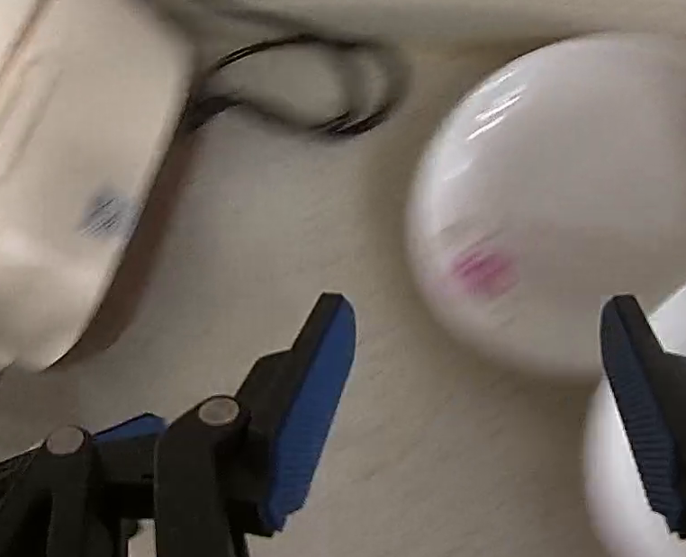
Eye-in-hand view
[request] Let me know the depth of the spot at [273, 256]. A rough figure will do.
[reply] 37 cm.
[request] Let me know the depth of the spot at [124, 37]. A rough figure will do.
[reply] 32 cm.
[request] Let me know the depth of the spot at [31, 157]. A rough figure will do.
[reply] 28 cm.
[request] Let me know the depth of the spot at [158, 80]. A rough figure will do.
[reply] 34 cm.
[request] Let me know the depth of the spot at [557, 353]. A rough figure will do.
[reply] 25 cm.
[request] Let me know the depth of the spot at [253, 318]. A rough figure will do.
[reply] 36 cm.
